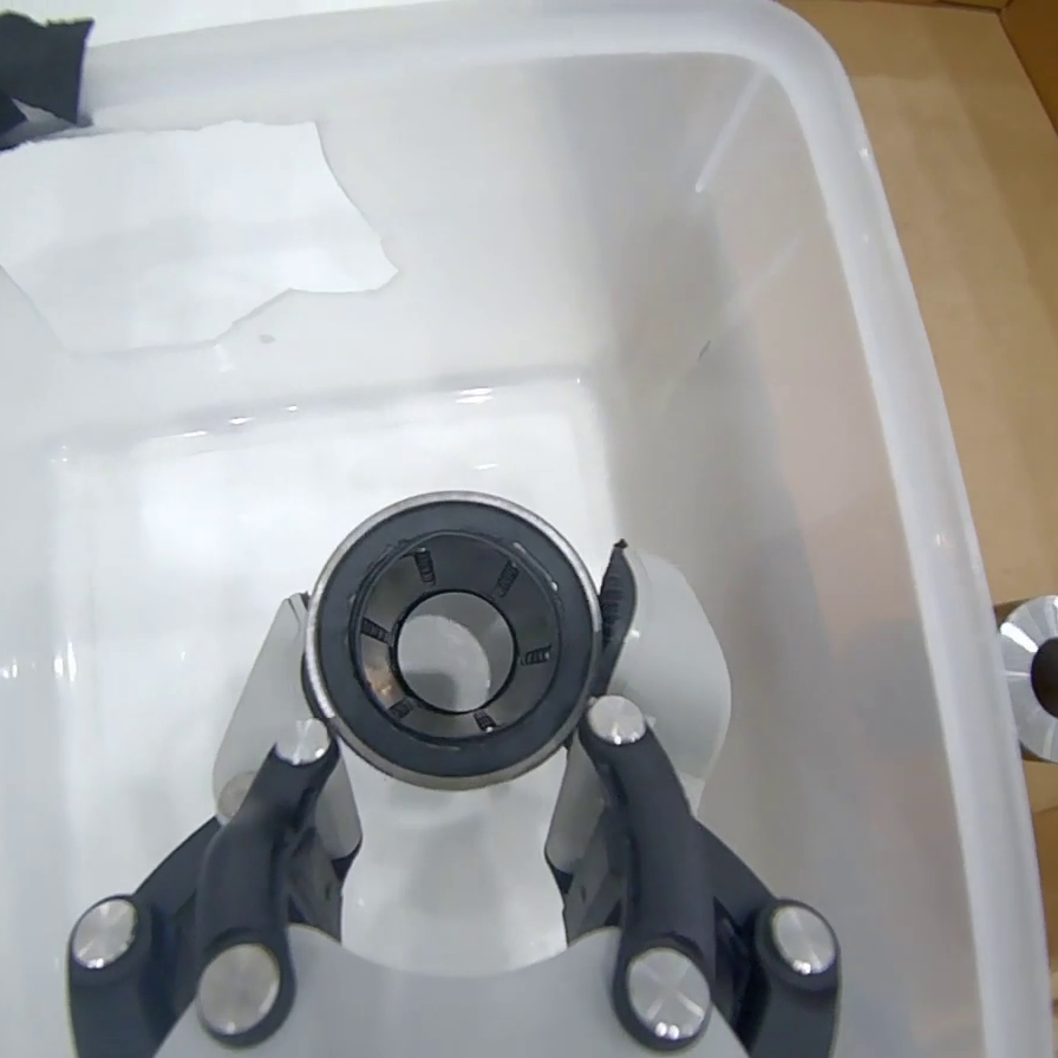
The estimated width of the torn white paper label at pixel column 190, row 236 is 7.0 cm.
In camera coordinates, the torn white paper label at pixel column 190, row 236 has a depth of 10.7 cm.
